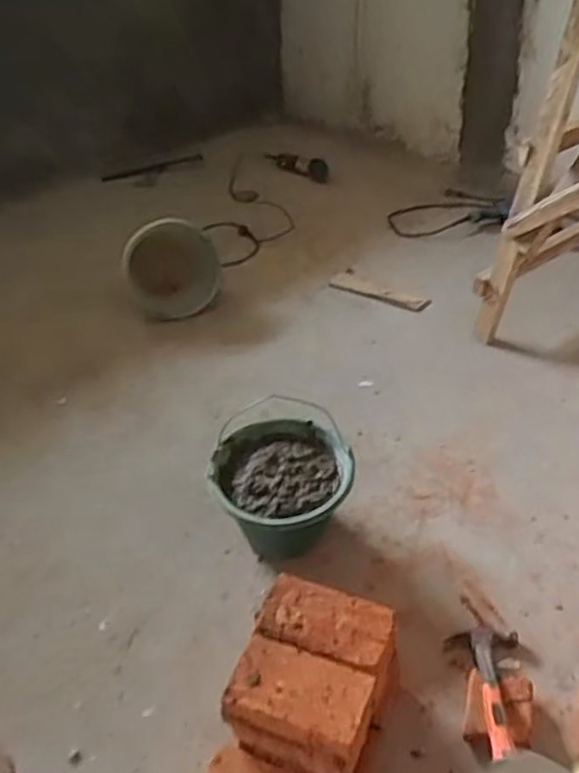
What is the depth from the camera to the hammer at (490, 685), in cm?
108.9
